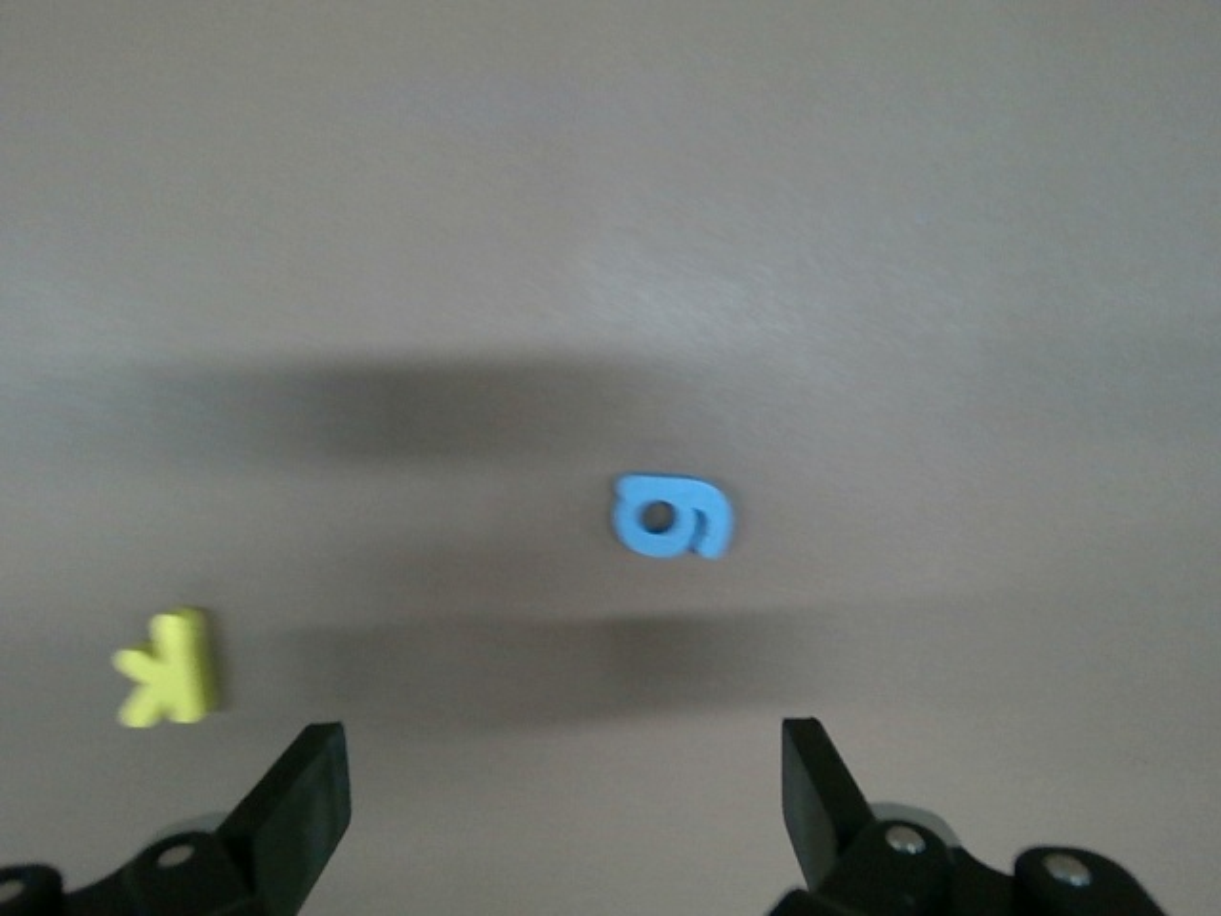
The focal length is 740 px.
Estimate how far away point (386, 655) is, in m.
0.230
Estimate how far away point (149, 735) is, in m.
0.231
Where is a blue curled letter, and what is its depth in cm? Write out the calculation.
Position in the image: (701, 525)
Endpoints: (613, 514), (733, 520)
Span in pixels = sqrt((733 - 613)^2 + (520 - 514)^2) = 120 px
True span: about 3.6 cm
Distance from the camera = focal length * true span / span in pixels = 740 * 3.6 / 120 = 22.2 cm
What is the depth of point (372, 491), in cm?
22.3
